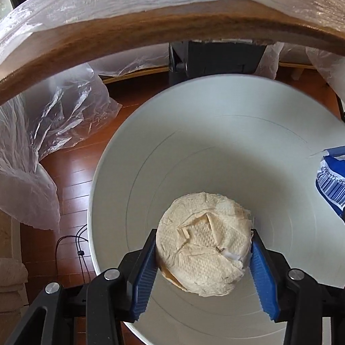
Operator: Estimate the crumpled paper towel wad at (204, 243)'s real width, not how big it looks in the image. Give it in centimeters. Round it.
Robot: Around 5 cm
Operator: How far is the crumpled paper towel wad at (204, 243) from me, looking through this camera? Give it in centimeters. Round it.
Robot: Around 10 cm
